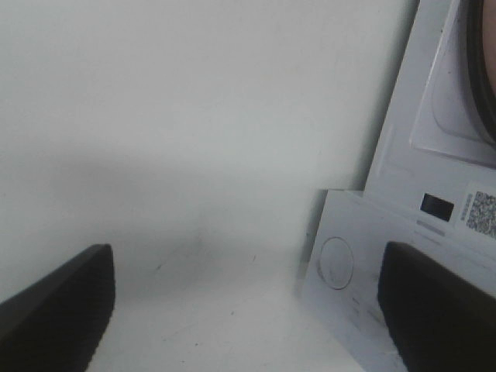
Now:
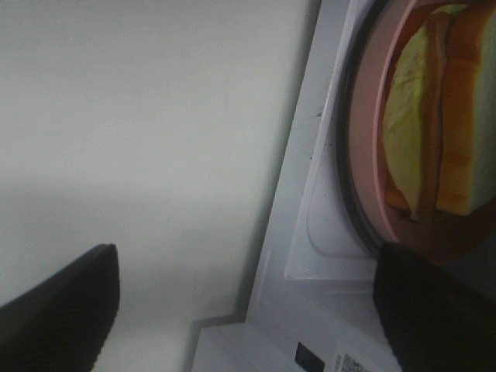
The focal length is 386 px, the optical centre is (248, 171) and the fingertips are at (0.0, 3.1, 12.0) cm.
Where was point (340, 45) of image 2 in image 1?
out of view
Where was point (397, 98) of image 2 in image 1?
out of view
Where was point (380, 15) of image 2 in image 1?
out of view
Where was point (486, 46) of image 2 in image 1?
out of view
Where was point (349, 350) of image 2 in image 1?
[482, 188]
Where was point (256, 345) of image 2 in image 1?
[381, 201]
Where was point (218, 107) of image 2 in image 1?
out of view
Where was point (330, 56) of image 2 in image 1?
out of view
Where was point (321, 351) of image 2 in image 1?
[449, 195]
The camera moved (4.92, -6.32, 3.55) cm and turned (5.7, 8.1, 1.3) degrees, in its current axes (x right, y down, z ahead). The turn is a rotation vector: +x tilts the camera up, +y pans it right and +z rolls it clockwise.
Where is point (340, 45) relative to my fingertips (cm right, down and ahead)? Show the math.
Same point in image 1: out of view, so can't triangulate
Estimated depth ≈ 24.2 cm
Right of the camera = (x − centre x) × depth ÷ focal length = (340 − 248) × 24.2 ÷ 386 = 5.8 cm
Down from the camera = (y − centre y) × depth ÷ focal length = (45 − 171) × 24.2 ÷ 386 = -7.9 cm
From the fingertips = (right, down, depth) − fingertips = (5.8, -7.9, 24.2) − (0.0, 3.1, 12.0) = (5.8, -11.0, 12.2) cm
Between the fingers? no
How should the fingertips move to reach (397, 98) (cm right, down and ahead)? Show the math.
Same point in image 1: out of view, so can't triangulate
Estimated depth ≈ 26.0 cm
Right of the camera ≈ 9.9 cm
Down from the camera ≈ -4.8 cm
From the fingertips = (right, down, depth) − fingertips = (9.9, -4.8, 26.0) − (0.0, 3.1, 12.0) = (9.9, -7.9, 14.0) cm
Between the fingers? no
